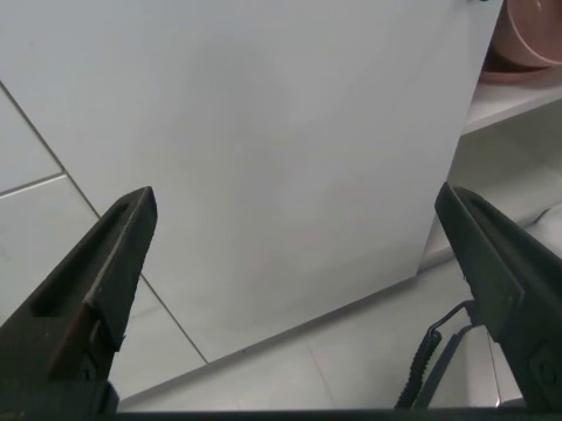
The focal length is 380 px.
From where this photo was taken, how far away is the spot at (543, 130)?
73.5 cm
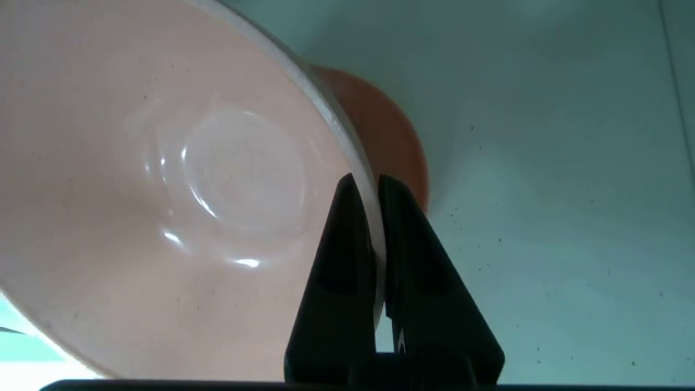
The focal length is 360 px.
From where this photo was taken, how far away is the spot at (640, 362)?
15.3 cm
